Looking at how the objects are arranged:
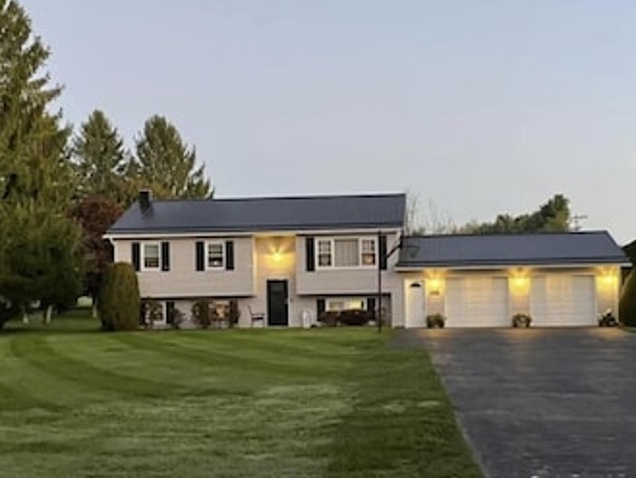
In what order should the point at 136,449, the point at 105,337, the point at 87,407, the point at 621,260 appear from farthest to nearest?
the point at 621,260 → the point at 105,337 → the point at 87,407 → the point at 136,449

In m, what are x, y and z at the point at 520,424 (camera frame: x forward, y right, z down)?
(11.33, 2.24, 2.05)

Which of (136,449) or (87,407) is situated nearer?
(136,449)

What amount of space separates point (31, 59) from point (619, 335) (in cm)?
2716

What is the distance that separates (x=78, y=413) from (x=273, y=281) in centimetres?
2677

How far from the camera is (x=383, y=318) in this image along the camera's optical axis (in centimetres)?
3882

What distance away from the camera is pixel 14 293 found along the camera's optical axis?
38295 millimetres

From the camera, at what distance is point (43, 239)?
3889 centimetres

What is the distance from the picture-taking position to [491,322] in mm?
38853

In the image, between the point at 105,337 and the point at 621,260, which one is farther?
the point at 621,260

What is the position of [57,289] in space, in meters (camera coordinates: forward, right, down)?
(39.30, -9.89, 1.91)

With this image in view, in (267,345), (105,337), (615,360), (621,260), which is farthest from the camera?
(621,260)

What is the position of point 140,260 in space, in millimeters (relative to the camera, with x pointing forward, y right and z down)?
(40039, -6882, 823)

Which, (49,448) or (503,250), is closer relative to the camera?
(49,448)

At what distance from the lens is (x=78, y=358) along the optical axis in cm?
2260

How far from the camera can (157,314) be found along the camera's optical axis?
3941cm

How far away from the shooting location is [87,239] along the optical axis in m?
51.8

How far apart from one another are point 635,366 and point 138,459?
1286 centimetres

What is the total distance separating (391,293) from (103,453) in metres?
29.6

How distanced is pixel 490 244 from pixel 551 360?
20.0m

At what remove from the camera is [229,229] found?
130 ft

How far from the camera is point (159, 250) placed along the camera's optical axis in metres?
40.1

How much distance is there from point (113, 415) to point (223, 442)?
3184 mm
